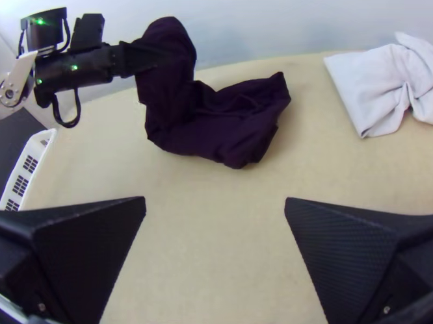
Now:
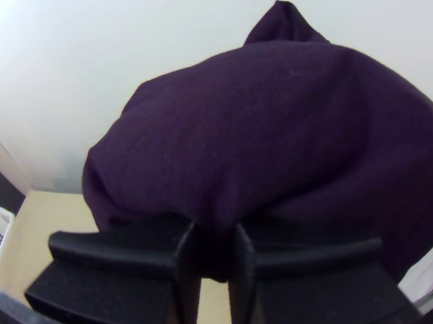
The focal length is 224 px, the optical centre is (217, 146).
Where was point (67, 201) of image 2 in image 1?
[111, 98]
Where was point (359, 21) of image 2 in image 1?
out of view
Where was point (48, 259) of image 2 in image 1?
[92, 139]
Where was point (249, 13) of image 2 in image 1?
out of view
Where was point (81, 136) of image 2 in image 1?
hidden
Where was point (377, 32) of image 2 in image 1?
out of view
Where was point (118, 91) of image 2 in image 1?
[159, 6]
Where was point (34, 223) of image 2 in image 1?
[78, 124]
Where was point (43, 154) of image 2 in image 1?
hidden
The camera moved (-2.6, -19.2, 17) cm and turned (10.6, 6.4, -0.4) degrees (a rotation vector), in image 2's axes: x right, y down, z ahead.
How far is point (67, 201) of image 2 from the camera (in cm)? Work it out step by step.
In image 1: (111, 98)
Lens distortion: too large to triangulate
Depth by eye ≈ 50.3 cm
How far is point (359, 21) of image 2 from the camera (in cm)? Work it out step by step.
In image 1: out of view, so can't triangulate
Depth by eye ≈ 25.5 cm
